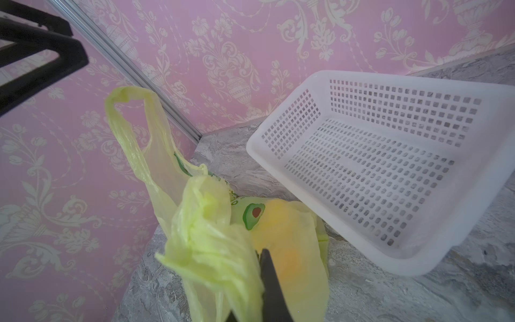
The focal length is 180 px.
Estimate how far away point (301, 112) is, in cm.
45.9
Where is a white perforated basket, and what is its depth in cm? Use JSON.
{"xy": [392, 151], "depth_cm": 34.5}
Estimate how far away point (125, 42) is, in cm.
57.3
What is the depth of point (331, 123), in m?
0.460
